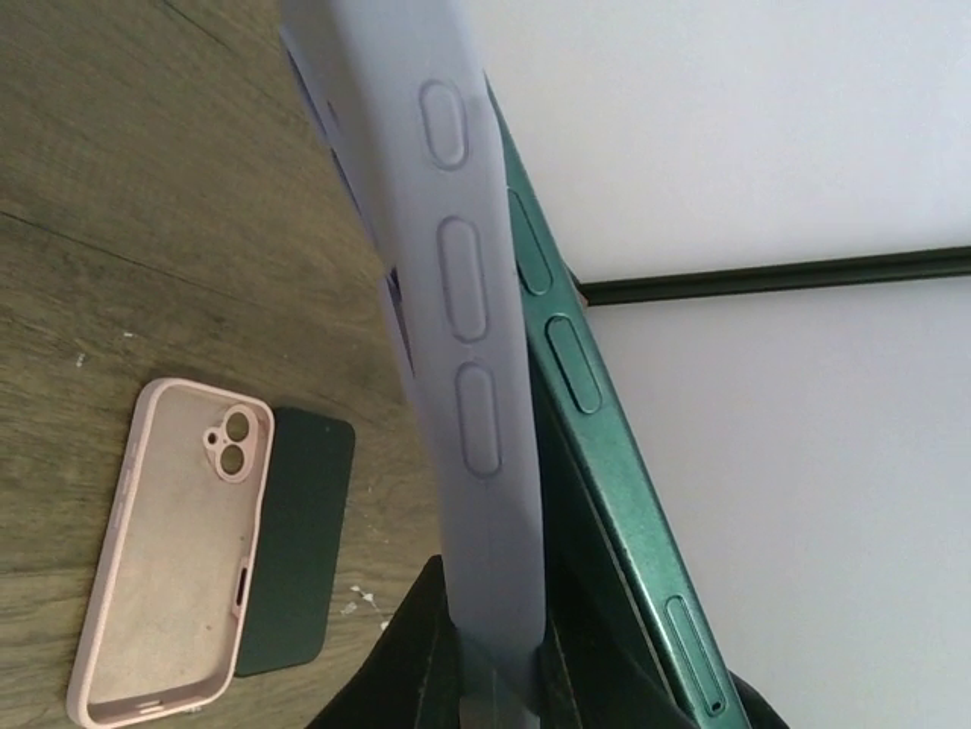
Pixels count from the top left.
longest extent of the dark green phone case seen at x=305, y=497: 146 mm
